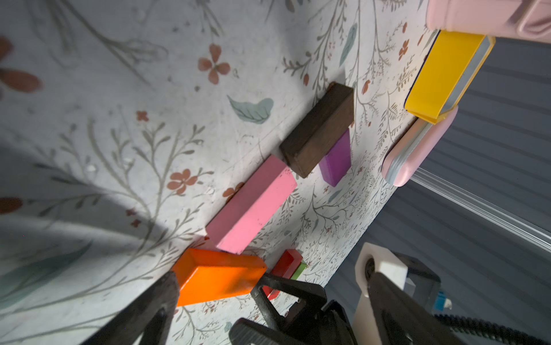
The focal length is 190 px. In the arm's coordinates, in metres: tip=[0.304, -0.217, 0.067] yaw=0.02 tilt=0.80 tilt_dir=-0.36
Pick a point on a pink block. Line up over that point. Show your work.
Pink block: at (234, 226)
Spot straight below the gripper: (234, 234)
Gap right in the picture ≈ 0.001 m
Gap up in the picture ≈ 0.005 m
Picture right, in the arm's axes = (cos(yaw), sin(yaw)) = (cos(0.02), sin(0.02)) = (1.000, 0.020)
Picture up, in the arm's axes = (-sin(yaw), cos(yaw)) = (-0.020, 1.000)
Move = gap right · picture right + gap up · picture up = 0.001 · (1.000, 0.020) + 0.005 · (-0.020, 1.000) = (0.001, 0.005) m
Goal = tip + move = (0.304, -0.217) + (0.001, 0.005) = (0.305, -0.212) m
Length of the move = √(0.001² + 0.005²) = 0.005 m
Lined up to begin with (within 0.02 m)? 0.005 < 0.02, so yes
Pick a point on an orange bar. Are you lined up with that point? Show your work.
Orange bar: at (215, 276)
Spot straight below the gripper: (234, 234)
Gap right in the picture ≈ -0.019 m
Gap up in the picture ≈ -0.028 m
Picture right, in the arm's axes = (cos(yaw), sin(yaw)) = (cos(0.02), sin(0.02)) = (1.000, 0.020)
Picture up, in the arm's axes = (-sin(yaw), cos(yaw)) = (-0.020, 1.000)
Move = gap right · picture right + gap up · picture up = -0.019 · (1.000, 0.020) + (-0.028) · (-0.020, 1.000) = (-0.018, -0.028) m
Goal = tip + move = (0.304, -0.217) + (-0.018, -0.028) = (0.286, -0.245) m
Length of the move = √((-0.018)² + (-0.028)²) = 0.033 m
Lined up (within 0.02 m)? 0.033 ≥ 0.02, so no
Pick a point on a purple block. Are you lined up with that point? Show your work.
Purple block: at (335, 163)
Spot straight below the gripper: (234, 234)
Gap right in the picture ≈ 0.102 m
Gap up in the picture ≈ -0.006 m (measured in the arm's xy plane; from this camera angle, the point appears above the landing spot)
Picture right, in the arm's axes = (cos(yaw), sin(yaw)) = (cos(0.02), sin(0.02)) = (1.000, 0.020)
Picture up, in the arm's axes = (-sin(yaw), cos(yaw)) = (-0.020, 1.000)
Move = gap right · picture right + gap up · picture up = 0.102 · (1.000, 0.020) + (-0.006) · (-0.020, 1.000) = (0.102, -0.004) m
Goal = tip + move = (0.304, -0.217) + (0.102, -0.004) = (0.406, -0.221) m
Length of the move = √(0.102² + (-0.004)²) = 0.102 m
Lined up (within 0.02 m)? 0.102 ≥ 0.02, so no
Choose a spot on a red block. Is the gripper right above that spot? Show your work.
Red block: at (289, 261)
Spot straight below the gripper: (234, 234)
Gap right in the picture ≈ 0.057 m
Gap up in the picture ≈ -0.122 m
Picture right, in the arm's axes = (cos(yaw), sin(yaw)) = (cos(0.02), sin(0.02)) = (1.000, 0.020)
Picture up, in the arm's axes = (-sin(yaw), cos(yaw)) = (-0.020, 1.000)
Move = gap right · picture right + gap up · picture up = 0.057 · (1.000, 0.020) + (-0.122) · (-0.020, 1.000) = (0.059, -0.121) m
Goal = tip + move = (0.304, -0.217) + (0.059, -0.121) = (0.363, -0.338) m
Length of the move = √(0.059² + (-0.121)²) = 0.135 m
Lined up (within 0.02 m)? 0.135 ≥ 0.02, so no
